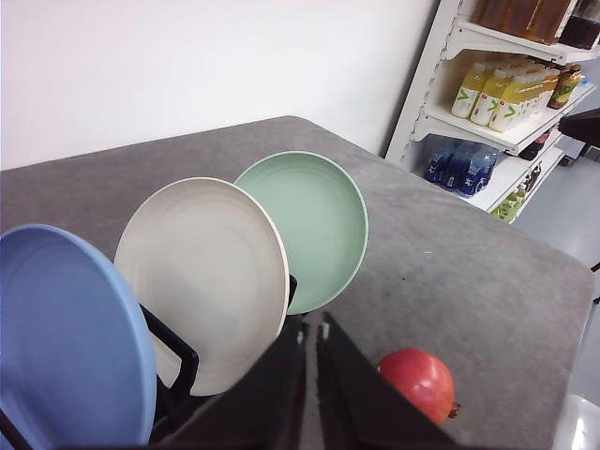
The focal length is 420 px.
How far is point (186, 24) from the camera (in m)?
0.80
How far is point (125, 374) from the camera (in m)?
0.29
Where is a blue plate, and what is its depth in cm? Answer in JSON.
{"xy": [78, 370], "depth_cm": 33.2}
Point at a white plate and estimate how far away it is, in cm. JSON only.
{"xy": [201, 257], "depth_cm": 43.7}
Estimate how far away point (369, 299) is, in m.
0.61
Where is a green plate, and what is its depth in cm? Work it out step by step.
Position in the image: (313, 202)
Opposite edges: (283, 153), (340, 292)
Apparent size = sqrt((340 - 283)^2 + (292 - 153)^2) = 150 px
Real size: about 19.5 cm
Depth = focal length * real size / apparent size = 420 * 19.5 / 150 = 54.6 cm
